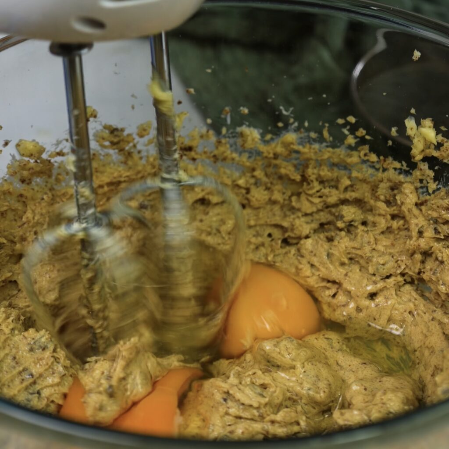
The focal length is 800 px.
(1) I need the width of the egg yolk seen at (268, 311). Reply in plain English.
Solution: About 3.9 centimetres, judging by the image.
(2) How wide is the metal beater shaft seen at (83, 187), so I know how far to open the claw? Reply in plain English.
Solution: It measures about 0.7 centimetres.
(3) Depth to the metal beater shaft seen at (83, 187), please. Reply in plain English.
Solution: Depth: 32.7 centimetres.
